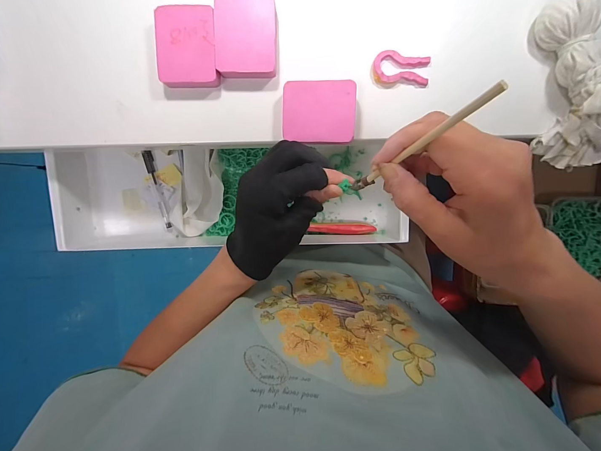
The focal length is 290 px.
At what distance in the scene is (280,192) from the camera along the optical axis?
0.736 ft

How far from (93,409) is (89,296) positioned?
4.987ft

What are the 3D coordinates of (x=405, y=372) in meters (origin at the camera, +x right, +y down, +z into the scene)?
(0.077, 0.107, 0.216)

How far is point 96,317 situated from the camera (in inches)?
56.00

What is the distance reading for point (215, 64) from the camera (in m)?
0.282

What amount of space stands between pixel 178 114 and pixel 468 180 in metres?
0.281

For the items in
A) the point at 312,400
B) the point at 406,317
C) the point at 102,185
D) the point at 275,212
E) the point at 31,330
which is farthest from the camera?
the point at 31,330

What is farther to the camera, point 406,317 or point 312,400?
point 406,317

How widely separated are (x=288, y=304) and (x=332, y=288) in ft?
0.196

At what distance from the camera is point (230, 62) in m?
0.281

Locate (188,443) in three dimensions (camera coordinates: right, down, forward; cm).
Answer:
(-6.2, 12.0, 16.4)

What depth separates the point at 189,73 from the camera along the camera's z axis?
28.7cm

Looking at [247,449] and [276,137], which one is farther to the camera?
[276,137]

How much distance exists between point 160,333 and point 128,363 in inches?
1.81

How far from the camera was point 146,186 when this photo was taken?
42.9cm

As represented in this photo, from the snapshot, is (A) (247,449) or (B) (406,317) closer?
(A) (247,449)

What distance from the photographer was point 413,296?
0.344m

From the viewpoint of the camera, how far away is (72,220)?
39.0cm

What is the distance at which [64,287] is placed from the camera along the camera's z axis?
1366 millimetres

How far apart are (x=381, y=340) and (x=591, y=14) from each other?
34.1 centimetres

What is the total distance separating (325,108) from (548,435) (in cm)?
30.3

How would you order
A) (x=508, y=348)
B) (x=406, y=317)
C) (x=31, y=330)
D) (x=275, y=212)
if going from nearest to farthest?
(x=275, y=212), (x=406, y=317), (x=508, y=348), (x=31, y=330)

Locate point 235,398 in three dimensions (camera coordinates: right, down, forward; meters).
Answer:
(-0.041, 0.109, 0.187)
